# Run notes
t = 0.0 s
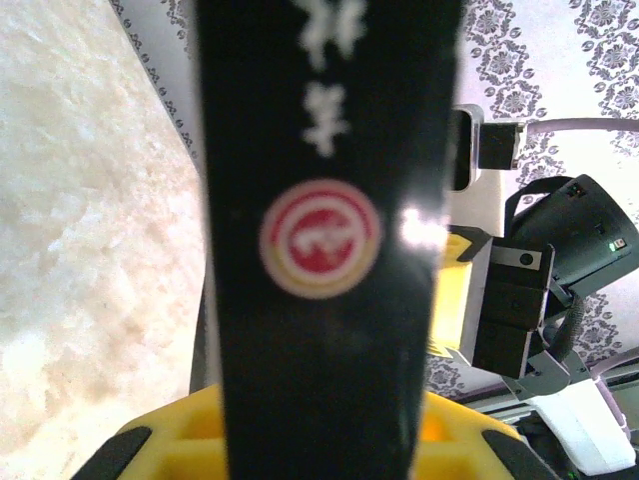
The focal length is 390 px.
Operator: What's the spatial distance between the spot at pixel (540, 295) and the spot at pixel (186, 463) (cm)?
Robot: 17.8 centimeters.
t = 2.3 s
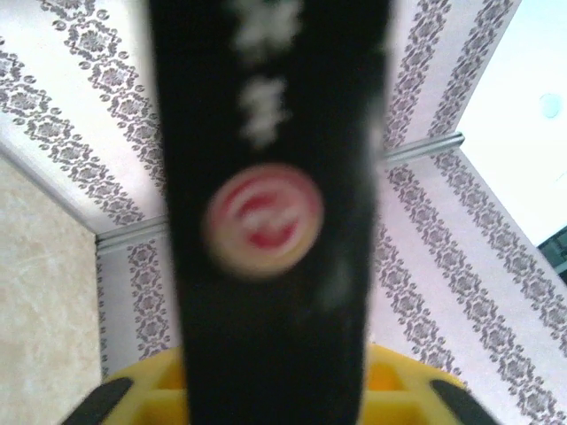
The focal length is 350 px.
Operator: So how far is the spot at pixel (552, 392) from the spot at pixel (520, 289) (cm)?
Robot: 19.2 centimeters.
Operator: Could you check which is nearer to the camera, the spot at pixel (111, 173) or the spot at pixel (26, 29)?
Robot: The spot at pixel (26, 29).
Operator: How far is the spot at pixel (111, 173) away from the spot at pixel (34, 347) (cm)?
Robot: 33.3 centimeters.
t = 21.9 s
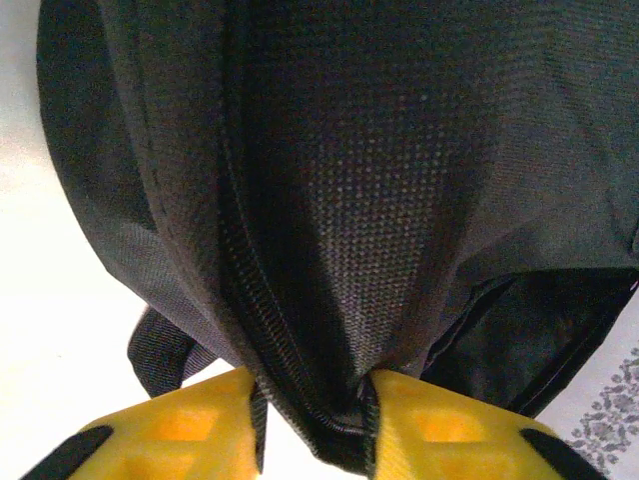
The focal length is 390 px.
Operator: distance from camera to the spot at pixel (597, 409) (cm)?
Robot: 68.6 centimeters.
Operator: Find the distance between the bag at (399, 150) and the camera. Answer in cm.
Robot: 6.9 centimeters.
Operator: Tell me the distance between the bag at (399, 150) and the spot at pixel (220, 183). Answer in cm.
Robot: 3.2 centimeters.
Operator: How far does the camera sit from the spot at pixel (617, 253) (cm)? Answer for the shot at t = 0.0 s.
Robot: 23.5 centimeters.
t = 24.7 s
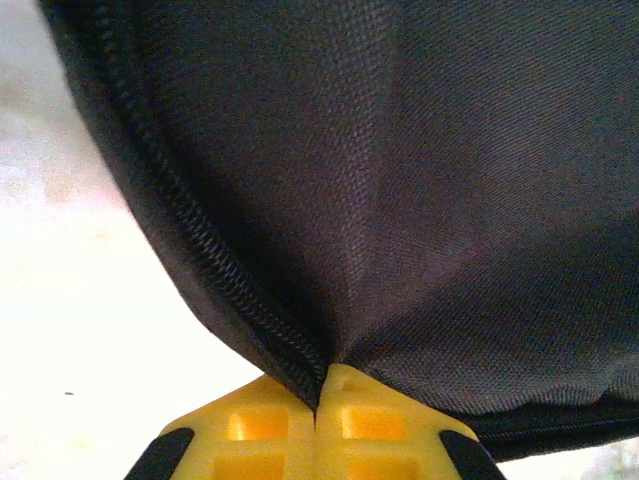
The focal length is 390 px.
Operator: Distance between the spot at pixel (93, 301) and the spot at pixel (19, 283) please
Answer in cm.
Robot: 2.7 centimeters.
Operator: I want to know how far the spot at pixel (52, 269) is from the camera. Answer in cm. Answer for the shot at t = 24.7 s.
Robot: 15.7 centimeters.
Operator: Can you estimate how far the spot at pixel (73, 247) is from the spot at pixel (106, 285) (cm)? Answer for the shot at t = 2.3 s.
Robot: 17.1 centimeters.
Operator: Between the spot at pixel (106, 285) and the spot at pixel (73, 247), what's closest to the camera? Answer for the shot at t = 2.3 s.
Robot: The spot at pixel (73, 247).
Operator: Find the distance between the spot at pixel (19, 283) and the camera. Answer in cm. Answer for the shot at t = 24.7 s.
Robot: 15.3 centimeters.
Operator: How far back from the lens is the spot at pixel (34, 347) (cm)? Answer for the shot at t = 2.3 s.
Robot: 47.6 centimeters.
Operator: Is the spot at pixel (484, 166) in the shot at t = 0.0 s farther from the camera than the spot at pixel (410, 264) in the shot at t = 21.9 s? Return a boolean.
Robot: True
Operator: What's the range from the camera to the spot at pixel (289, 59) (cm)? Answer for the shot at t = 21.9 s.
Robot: 6.4 centimeters.
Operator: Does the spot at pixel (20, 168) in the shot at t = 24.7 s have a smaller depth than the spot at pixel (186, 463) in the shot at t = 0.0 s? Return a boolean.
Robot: False
